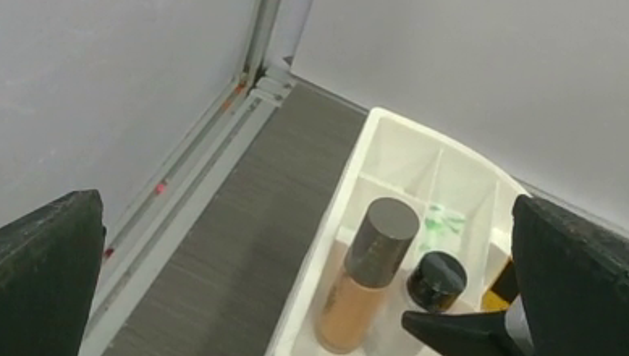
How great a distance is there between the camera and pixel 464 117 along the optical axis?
918mm

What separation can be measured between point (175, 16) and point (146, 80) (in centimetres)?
6.6

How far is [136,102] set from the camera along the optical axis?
66.3 centimetres

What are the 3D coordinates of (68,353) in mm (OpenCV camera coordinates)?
(-45, 32, 130)

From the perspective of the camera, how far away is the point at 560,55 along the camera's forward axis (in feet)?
2.677

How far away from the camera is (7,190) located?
1.662 ft

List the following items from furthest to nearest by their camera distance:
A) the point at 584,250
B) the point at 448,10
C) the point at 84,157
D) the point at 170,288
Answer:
the point at 448,10 → the point at 170,288 → the point at 84,157 → the point at 584,250

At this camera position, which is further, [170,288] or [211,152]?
[211,152]

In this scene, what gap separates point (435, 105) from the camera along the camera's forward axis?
92.2 centimetres

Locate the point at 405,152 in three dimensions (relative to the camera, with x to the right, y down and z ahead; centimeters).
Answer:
(7.0, -2.0, 54.2)

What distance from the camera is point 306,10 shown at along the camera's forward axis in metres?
0.901

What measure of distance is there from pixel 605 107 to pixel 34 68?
25.85 inches

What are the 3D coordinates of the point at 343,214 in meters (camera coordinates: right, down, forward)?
(0.020, 0.024, 0.491)

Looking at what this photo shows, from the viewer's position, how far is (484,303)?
47.6 cm

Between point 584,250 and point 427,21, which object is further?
point 427,21

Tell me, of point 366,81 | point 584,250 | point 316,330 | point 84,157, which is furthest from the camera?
point 366,81

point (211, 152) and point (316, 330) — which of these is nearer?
point (316, 330)

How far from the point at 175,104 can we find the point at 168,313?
0.759 feet

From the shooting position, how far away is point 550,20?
2.597 feet

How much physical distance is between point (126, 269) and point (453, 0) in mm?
480

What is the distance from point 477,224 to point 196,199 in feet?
1.137

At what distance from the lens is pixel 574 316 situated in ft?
0.375

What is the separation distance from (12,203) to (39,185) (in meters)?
0.035
